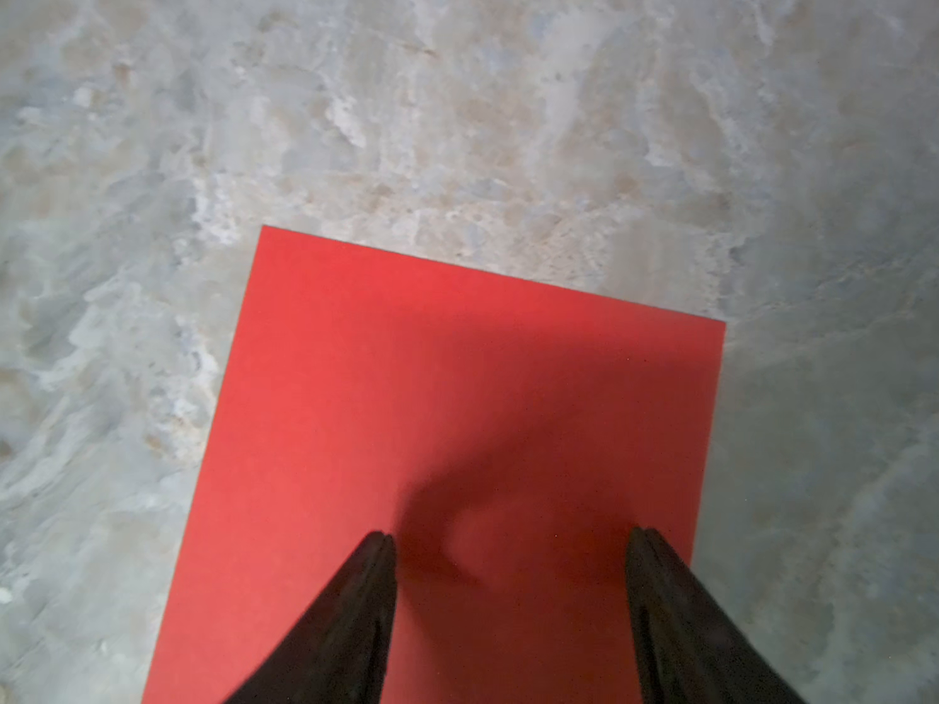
1. Move the end effector until it points at the red paper at (478,413) — how far in each direction, sideways and vertical?
a) 0 inches to the left, then 1 inch up b) 0 inches to the left, then 1 inch down
a
